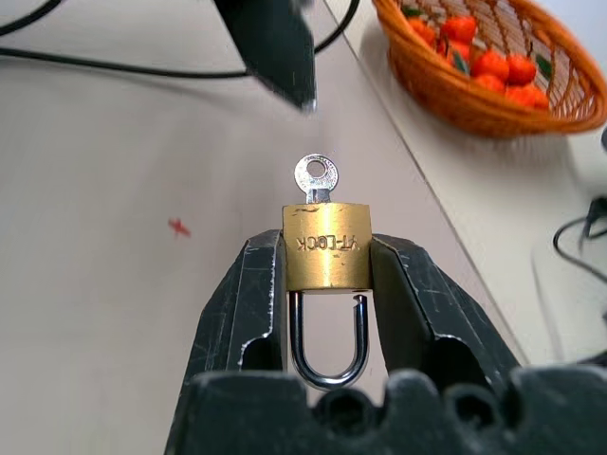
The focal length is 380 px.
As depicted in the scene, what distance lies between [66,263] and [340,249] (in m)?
0.164

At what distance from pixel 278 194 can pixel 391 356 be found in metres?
0.195

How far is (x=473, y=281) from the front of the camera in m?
0.292

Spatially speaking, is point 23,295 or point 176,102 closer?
point 23,295

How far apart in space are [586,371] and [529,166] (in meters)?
0.428

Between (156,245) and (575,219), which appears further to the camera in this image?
(575,219)

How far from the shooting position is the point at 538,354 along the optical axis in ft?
0.898

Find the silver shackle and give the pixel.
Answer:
(328, 342)

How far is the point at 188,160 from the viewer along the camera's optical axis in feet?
0.837

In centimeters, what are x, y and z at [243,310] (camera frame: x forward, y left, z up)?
(6.4, 1.0, -1.4)

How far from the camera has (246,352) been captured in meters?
0.059

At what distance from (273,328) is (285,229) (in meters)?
0.042

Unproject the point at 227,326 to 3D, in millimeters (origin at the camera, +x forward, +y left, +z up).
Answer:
(62, 12, -17)

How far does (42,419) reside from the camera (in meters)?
0.156

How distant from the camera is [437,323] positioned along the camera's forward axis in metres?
0.063

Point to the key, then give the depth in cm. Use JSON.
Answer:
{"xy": [316, 178], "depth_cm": 11.0}

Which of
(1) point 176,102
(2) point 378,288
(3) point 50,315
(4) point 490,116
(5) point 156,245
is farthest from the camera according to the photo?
(4) point 490,116

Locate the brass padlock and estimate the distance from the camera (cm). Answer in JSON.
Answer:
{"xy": [328, 252], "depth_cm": 9.4}

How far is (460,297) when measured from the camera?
0.069 m

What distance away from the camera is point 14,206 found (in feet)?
0.651
